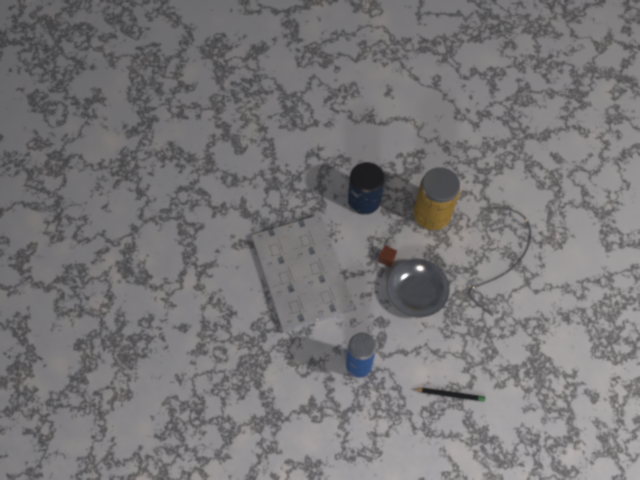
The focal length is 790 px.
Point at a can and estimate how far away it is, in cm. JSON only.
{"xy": [360, 354], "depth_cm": 147.3}
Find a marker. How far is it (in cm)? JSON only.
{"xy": [451, 394], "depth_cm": 156.7}
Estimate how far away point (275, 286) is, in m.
1.657
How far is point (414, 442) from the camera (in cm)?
153.7
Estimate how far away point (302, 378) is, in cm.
159.0
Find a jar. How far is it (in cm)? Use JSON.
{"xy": [436, 198], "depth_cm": 160.9}
